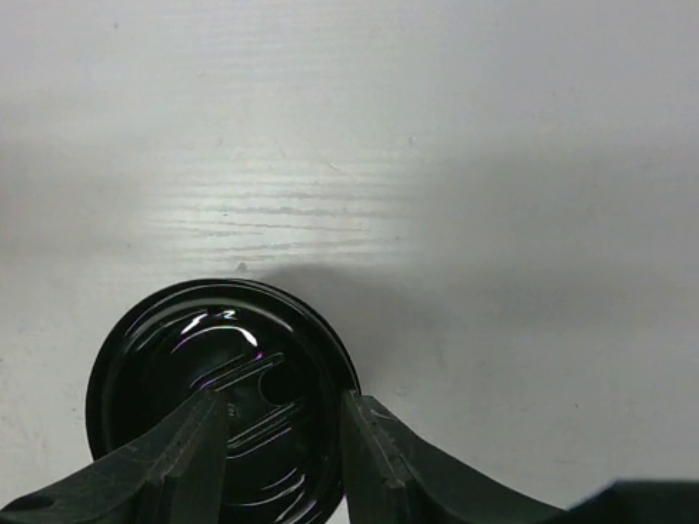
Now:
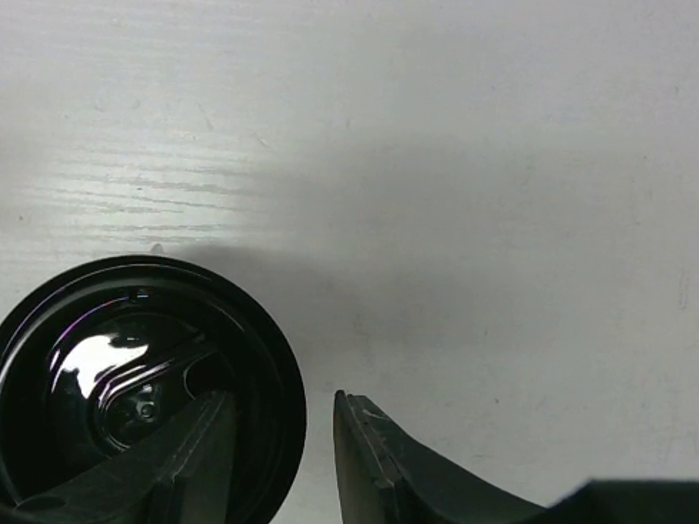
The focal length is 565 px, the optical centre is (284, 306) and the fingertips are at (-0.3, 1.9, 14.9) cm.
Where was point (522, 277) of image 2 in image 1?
[597, 279]
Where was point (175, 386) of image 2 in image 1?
[254, 393]
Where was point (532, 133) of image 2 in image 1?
[602, 135]
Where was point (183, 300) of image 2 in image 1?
[250, 314]
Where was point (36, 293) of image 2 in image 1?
[132, 312]
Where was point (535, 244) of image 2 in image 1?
[610, 246]
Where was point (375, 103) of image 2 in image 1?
[436, 121]
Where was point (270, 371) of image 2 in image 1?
[325, 378]
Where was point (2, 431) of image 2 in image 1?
[111, 427]
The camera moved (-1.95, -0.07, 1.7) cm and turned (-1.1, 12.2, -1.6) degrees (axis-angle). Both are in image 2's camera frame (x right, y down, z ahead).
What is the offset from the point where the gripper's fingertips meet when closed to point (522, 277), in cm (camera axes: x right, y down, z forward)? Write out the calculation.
In image 1: (597, 279)
Lens distortion: small
Without the rotation = (597, 279) rotated by (1.1, -12.2, 1.6) degrees = (455, 277)
Disparity in x = 455 - 522 = -67 px
Pixels from centre = 455 - 284 = 171 px
Depth = (focal length × move right - pixels from centre × move ahead) / disparity = (565 × (-1.95) - 171 × 1.7) / (-67) = (-1101.75 - 290.7) / (-67) = -1392.45 / (-67) = 20.8 cm
Right of the camera = (x - centre x) × depth / focal length = (522 - 284) × 20.8 / 565 = 8.8 cm
Down from the camera = (y - centre y) × depth / focal length = (277 - 306) × 20.8 / 565 = -1.1 cm
From the fingertips = (right, down, depth) - fingertips = (8.8, -1.1, 20.8) - (-0.3, 1.9, 14.9) = (9.1, -3.0, 5.9) cm
Between the fingers? no
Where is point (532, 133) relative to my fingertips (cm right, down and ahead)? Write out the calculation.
In image 1: (602, 135)
Lens distortion: small
Without the rotation = (602, 135) rotated by (1.1, -12.2, 1.6) degrees = (464, 146)
Disparity in x = 464 - 532 = -68 px
Pixels from centre = 464 - 284 = 180 px
Depth = (focal length × move right - pixels from centre × move ahead) / disparity = (565 × (-1.95) - 180 × 1.7) / (-68) = (-1101.75 - 306) / (-68) = -1407.75 / (-68) = 20.7 cm
Right of the camera = (x - centre x) × depth / focal length = (532 - 284) × 20.7 / 565 = 9.1 cm
Down from the camera = (y - centre y) × depth / focal length = (133 - 306) × 20.7 / 565 = -6.3 cm
From the fingertips = (right, down, depth) - fingertips = (9.1, -6.3, 20.7) - (-0.3, 1.9, 14.9) = (9.4, -8.2, 5.8) cm
Between the fingers? no
